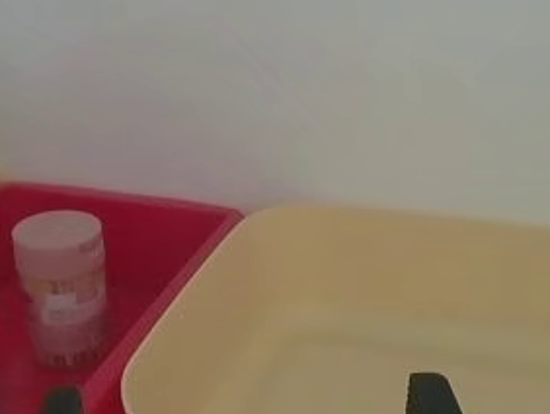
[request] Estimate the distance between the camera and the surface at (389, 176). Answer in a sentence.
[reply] It's 46.5 cm away.
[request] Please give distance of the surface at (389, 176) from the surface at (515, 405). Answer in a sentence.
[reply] The distance is about 14.6 cm.
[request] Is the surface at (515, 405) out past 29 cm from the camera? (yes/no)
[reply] yes
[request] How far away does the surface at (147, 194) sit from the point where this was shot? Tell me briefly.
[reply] Depth: 51.0 cm.
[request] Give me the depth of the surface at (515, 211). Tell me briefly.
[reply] Close to 45.3 cm.
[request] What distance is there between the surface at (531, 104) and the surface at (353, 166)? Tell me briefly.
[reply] 10.4 cm
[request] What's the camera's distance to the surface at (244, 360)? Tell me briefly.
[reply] Roughly 43.5 cm.
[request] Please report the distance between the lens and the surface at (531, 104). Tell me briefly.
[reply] Approximately 42.9 cm.
